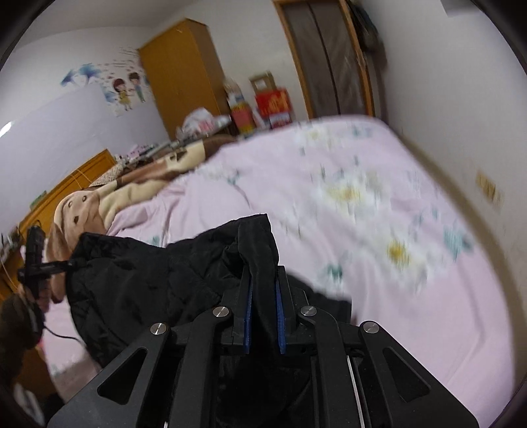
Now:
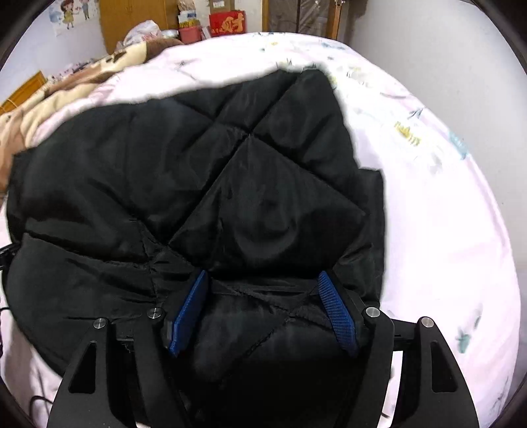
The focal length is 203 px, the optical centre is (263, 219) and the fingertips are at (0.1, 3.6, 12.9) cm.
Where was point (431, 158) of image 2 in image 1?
[417, 273]
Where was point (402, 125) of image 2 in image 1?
[397, 241]
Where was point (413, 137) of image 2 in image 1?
[404, 254]
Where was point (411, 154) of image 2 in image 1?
[398, 276]
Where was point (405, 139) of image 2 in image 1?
[397, 260]
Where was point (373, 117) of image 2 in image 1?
[371, 249]
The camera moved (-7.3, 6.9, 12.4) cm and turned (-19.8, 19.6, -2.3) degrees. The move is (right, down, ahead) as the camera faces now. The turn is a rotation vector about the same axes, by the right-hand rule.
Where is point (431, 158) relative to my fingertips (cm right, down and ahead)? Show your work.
In image 1: (417, 273)
Lens distortion: too large to triangulate
Estimated depth: about 17.6 cm
Right of the camera: about 20.6 cm
Down from the camera: about -7.5 cm
Offset = (right, down, depth) - fingertips = (20.6, -7.5, 17.6) - (0.1, 3.6, 12.9) = (20.5, -11.1, 4.7) cm
If I closed now, would that point be between the fingertips? no
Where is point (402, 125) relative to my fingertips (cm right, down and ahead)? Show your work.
In image 1: (397, 241)
Lens distortion: too large to triangulate
Estimated depth: about 20.6 cm
Right of the camera: about 19.0 cm
Down from the camera: about -12.9 cm
Offset = (right, down, depth) - fingertips = (19.0, -12.9, 20.6) - (0.1, 3.6, 12.9) = (18.9, -16.5, 7.7) cm
If I closed now, would that point be between the fingertips? no
